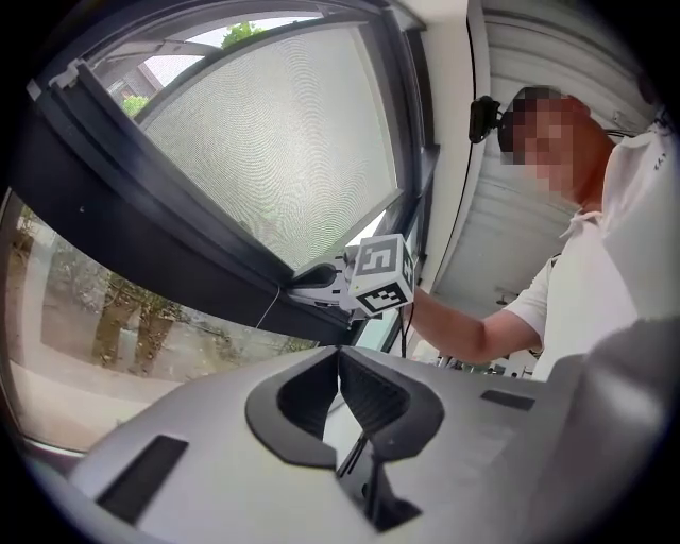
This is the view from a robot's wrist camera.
The actual distance between the surface at (390, 332) and the surface at (368, 378) is close to 2199 millimeters.
The range from the camera to the surface at (213, 332) is 1375 millimeters.
Of the surface at (412, 167) and the surface at (343, 374), the camera is closer to the surface at (343, 374).
Of the surface at (233, 305) and the surface at (368, 378), the camera is farther from the surface at (233, 305).
